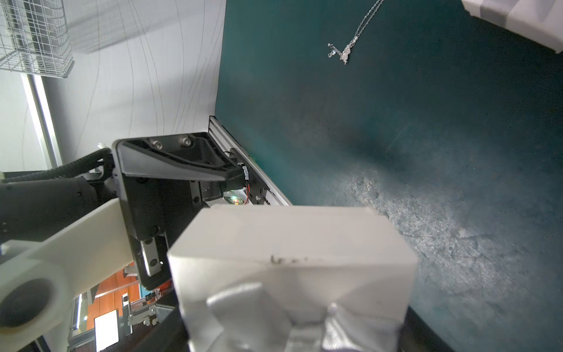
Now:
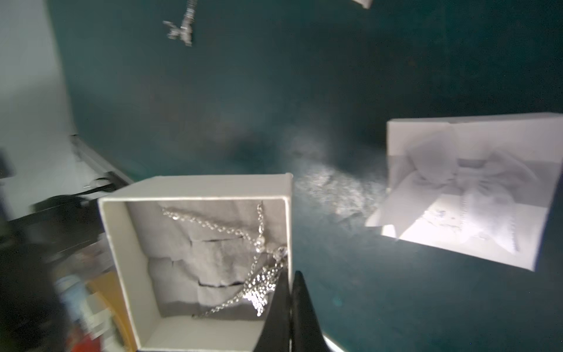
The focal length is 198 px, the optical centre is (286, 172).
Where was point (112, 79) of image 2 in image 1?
[259, 79]
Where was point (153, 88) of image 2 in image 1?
[296, 92]
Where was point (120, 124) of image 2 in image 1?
[254, 114]
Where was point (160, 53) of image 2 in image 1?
[313, 66]
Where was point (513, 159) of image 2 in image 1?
out of view
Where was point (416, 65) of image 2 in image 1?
out of view
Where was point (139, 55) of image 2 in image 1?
[292, 65]
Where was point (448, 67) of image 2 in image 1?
out of view
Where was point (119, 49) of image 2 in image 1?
[274, 59]
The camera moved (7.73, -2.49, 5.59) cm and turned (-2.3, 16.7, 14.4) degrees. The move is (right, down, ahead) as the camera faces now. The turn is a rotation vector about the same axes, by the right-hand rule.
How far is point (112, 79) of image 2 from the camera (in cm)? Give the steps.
In image 1: (259, 79)
Lens distortion: small, but non-square pixels can throw off triangulation
Estimated depth ≈ 36.8 cm
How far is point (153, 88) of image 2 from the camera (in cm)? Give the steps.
In image 1: (296, 92)
Lens distortion: small, but non-square pixels can throw off triangulation
Estimated depth ≈ 30.2 cm
